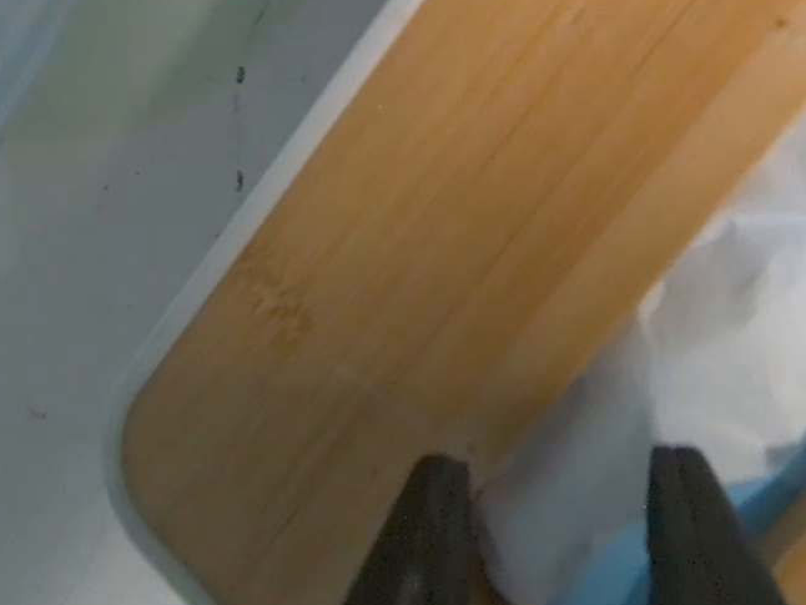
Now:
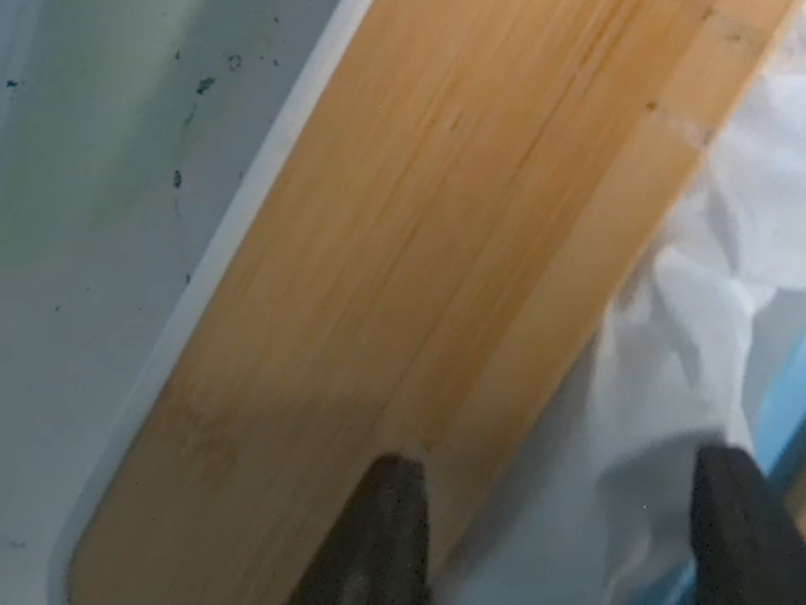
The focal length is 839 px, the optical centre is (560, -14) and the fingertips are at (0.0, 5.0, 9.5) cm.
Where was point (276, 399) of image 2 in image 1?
[357, 274]
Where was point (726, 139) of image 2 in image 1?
out of view
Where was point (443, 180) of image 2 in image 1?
[556, 73]
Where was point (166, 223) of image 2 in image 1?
[224, 117]
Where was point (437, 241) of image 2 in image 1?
[541, 135]
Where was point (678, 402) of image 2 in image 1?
[749, 338]
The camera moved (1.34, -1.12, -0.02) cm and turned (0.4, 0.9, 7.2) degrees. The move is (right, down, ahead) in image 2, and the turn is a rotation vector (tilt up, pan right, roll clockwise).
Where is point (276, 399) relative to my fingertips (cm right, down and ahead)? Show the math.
In image 1: (357, 274)
Lens distortion: small
With the camera's turn undone = (357, 274) rotated by (-0.4, -0.9, -7.2) degrees = (381, 306)
Disparity in x = 381 - 276 = 105 px
Pixels from centre = 381 - 560 = -179 px
Depth = (focal length · move right - pixels from centre · move ahead) / disparity = (839 · 1.34 - (-179) · (-0.02)) / 105 = (1124.26 - 3.58) / 105 = 1120.68 / 105 = 10.7 cm
Right of the camera ≈ -3.6 cm
Down from the camera ≈ 4.9 cm
From the fingertips = (right, down, depth) - fingertips = (-3.6, 4.9, 10.7) - (0.0, 5.0, 9.5) = (-3.6, -0.1, 1.2) cm
If I closed now, would that point be between the fingertips? maybe
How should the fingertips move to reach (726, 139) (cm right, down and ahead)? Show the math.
In image 1: out of view, so can't triangulate
Estimated depth ≈ 9.6 cm
Right of the camera = (x - centre x) · depth / focal length = (726 - 560) · 9.6 / 839 = 1.9 cm
Down from the camera = (y - centre y) · depth / focal length = (139 - (-14)) · 9.6 / 839 = 1.8 cm
From the fingertips = (right, down, depth) - fingertips = (1.9, 1.8, 9.6) - (0.0, 5.0, 9.5) = (1.9, -3.2, 0.1) cm
If I closed now, would that point be between the fingertips? no
